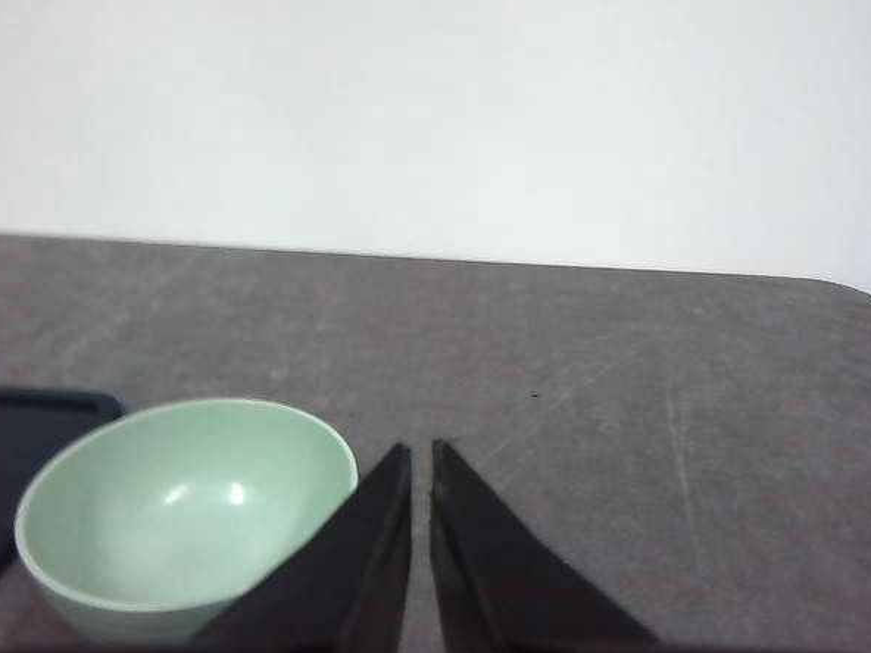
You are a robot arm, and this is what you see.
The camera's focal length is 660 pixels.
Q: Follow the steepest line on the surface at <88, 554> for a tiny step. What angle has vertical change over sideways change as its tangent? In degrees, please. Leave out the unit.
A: 70
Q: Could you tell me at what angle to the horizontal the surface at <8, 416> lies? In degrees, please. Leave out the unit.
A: 1
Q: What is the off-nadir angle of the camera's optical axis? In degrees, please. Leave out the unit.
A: 65
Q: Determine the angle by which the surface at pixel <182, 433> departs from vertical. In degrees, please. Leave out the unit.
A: 10
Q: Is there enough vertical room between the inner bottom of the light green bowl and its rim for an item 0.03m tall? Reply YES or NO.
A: YES
